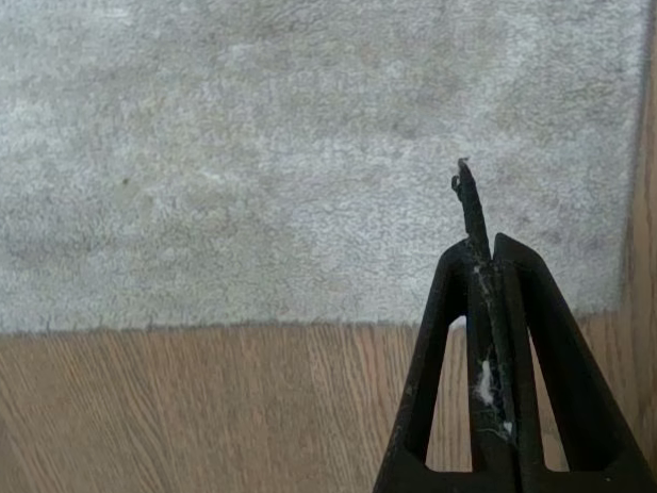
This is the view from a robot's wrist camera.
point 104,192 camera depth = 48.9 cm.
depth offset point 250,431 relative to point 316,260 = 7.4 cm.
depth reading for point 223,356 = 53.0 cm.
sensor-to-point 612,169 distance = 42.6 cm.
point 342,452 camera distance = 54.9 cm.
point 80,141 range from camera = 48.0 cm.
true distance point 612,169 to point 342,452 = 30.0 cm.
